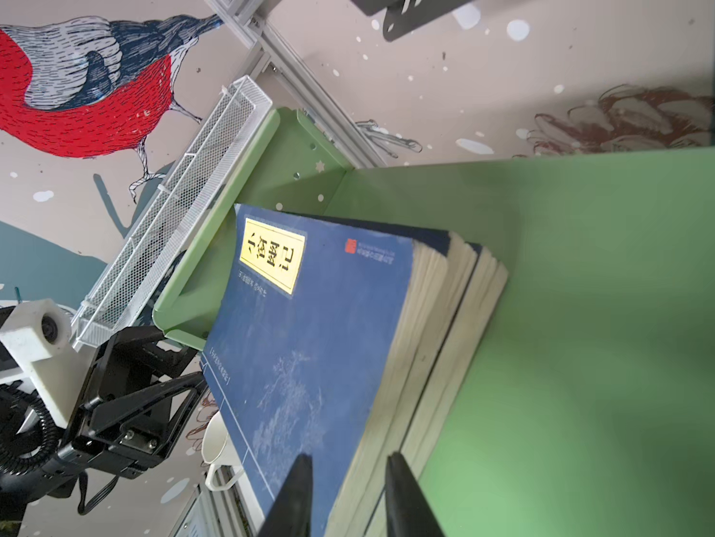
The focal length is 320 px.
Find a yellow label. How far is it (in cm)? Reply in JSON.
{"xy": [271, 247], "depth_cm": 20.1}
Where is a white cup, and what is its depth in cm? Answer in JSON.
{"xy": [220, 453], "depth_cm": 55.0}
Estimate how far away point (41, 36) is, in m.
0.448
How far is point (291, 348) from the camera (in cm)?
16.3
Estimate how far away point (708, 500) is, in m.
0.088
